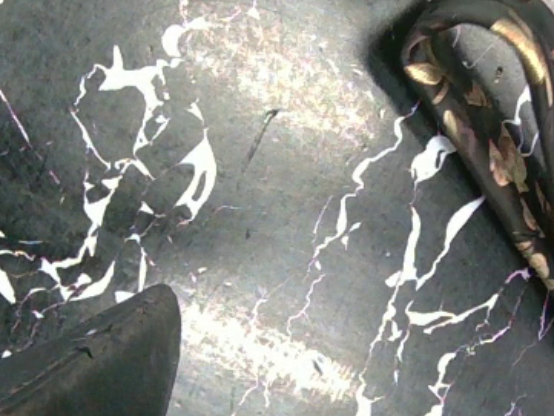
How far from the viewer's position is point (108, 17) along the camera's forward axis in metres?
0.219

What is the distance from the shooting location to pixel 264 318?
247 mm

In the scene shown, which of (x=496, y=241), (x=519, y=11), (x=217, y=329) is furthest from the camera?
(x=496, y=241)

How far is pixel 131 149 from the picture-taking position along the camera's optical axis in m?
0.227

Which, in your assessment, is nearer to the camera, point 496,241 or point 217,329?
point 217,329

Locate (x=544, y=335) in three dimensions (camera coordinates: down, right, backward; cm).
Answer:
(5.7, 11.8, -27.9)

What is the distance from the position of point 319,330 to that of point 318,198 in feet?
0.166

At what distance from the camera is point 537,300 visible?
275 millimetres

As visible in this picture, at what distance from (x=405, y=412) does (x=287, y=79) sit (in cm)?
14.2

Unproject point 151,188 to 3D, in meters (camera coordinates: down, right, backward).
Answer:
(-0.006, -0.041, -0.230)

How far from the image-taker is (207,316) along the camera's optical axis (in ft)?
0.792

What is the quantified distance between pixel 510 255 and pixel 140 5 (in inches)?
6.71

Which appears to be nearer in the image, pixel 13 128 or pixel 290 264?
pixel 13 128

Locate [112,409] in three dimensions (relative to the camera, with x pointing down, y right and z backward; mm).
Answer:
(34, -27, -116)

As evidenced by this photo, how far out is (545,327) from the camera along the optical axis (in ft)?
0.914

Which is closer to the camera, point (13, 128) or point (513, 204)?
point (13, 128)

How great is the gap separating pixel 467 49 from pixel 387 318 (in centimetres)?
10.9

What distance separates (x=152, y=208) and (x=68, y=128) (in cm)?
3.6

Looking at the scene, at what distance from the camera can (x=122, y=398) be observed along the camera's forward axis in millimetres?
120

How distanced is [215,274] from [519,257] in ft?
0.416

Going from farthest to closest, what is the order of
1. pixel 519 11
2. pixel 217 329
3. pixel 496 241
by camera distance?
1. pixel 496 241
2. pixel 217 329
3. pixel 519 11

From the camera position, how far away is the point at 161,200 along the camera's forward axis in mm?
232

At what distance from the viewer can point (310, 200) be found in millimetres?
244
